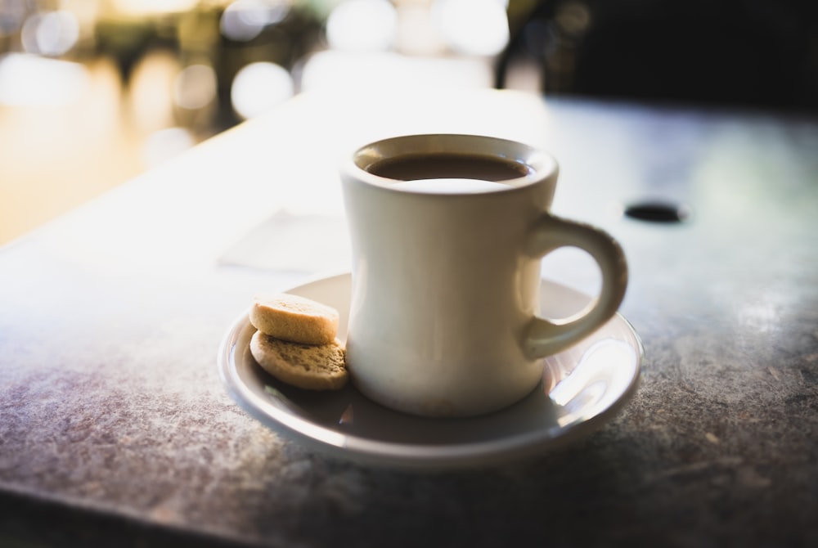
Input: which is larger the mug rim at pixel (443,145) or the white saucer
Answer in JSON.
Output: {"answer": "white saucer"}
Input: For my lab report, what is the width of the white coffee mug in centimeters? Answer in JSON.
Output: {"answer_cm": 10.4}
Input: What's your best estimate of how long the round biscuit at pixel (301,362) is in centimeters? Answer in JSON.
Output: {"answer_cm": 4.0}
